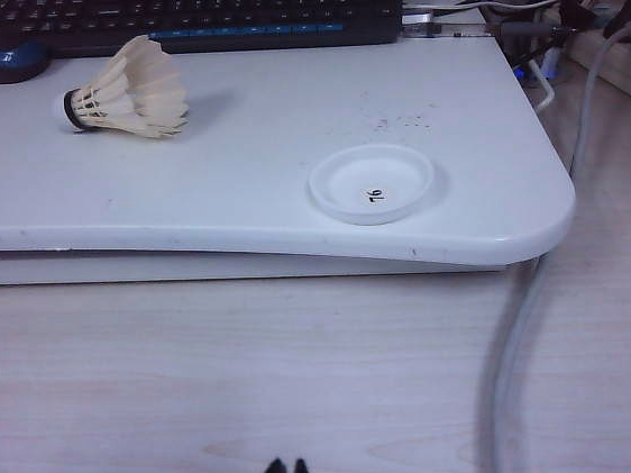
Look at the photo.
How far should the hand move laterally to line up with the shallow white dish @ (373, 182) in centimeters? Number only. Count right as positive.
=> +2
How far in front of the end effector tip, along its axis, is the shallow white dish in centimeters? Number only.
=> 21
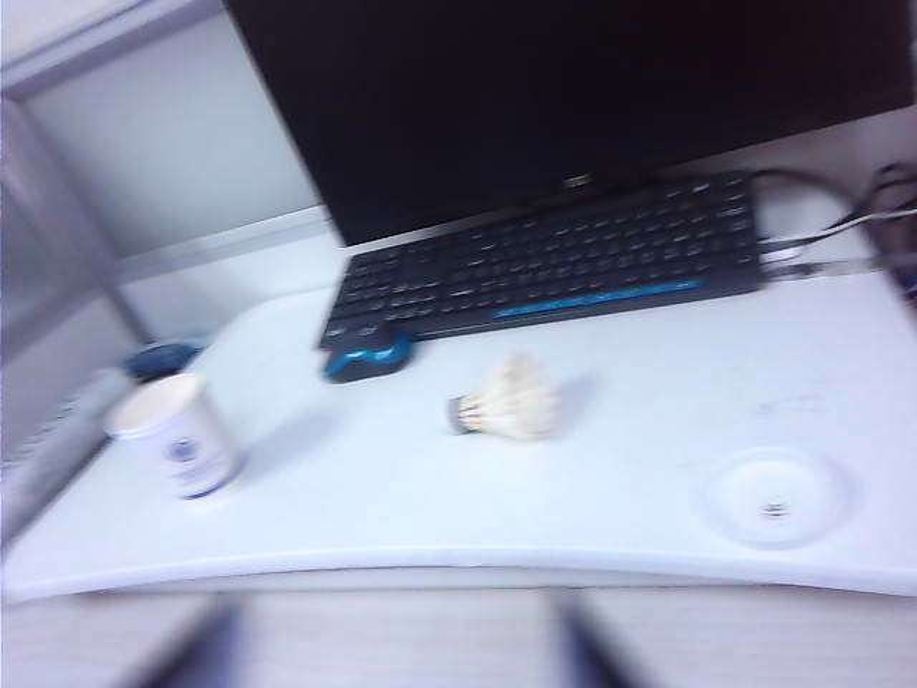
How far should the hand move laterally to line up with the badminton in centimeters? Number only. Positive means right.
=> +3
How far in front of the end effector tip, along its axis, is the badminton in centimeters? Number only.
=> 30
